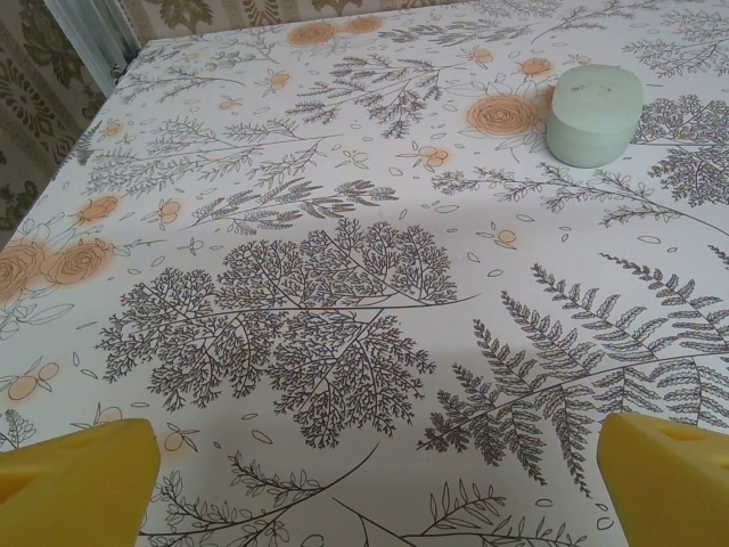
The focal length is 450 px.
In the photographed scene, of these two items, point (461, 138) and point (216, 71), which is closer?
point (461, 138)

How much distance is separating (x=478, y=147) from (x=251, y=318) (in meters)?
0.149

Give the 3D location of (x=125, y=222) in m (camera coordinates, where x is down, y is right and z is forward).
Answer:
(-0.028, -0.132, 0.239)

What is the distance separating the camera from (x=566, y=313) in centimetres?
17.2

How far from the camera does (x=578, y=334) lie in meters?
0.167

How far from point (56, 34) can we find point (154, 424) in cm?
38.0

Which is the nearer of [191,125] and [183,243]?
[183,243]

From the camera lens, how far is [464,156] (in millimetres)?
236

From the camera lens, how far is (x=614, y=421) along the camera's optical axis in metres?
0.089

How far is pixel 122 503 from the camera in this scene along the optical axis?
8.3 centimetres

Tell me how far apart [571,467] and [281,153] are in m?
0.212

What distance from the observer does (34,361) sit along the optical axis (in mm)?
191

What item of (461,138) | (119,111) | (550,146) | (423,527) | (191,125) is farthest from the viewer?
(119,111)

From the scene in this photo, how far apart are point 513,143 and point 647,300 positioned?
0.109 m

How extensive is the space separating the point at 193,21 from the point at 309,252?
1.032 feet

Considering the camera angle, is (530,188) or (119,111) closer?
(530,188)

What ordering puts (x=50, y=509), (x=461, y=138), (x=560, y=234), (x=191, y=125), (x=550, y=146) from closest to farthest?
(x=50, y=509) → (x=560, y=234) → (x=550, y=146) → (x=461, y=138) → (x=191, y=125)

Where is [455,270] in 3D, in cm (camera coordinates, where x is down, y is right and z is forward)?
(-0.2, 3.7, 19.2)

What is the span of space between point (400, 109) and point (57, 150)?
295 mm

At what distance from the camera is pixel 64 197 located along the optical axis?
0.857 feet

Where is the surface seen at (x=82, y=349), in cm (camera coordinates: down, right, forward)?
(3.3, -12.5, 19.2)

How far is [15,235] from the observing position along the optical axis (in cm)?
24.6

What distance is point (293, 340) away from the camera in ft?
0.595
